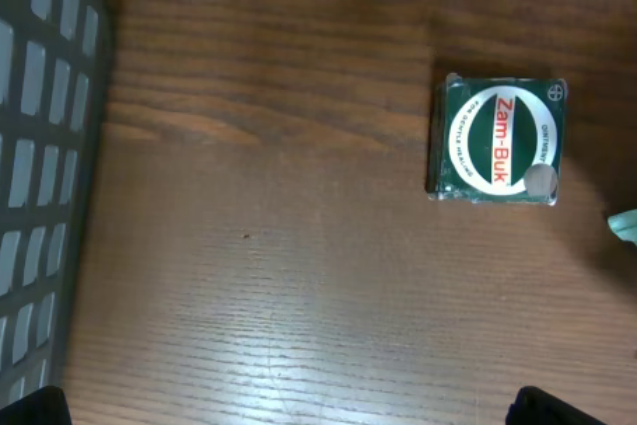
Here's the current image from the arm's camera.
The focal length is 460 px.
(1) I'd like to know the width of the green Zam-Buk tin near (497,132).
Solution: 7 cm
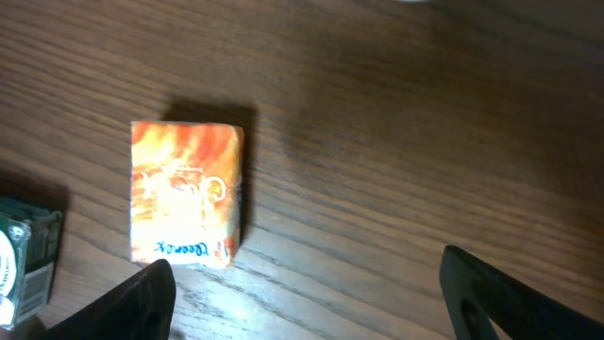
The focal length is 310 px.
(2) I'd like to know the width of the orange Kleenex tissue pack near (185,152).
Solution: 5 cm
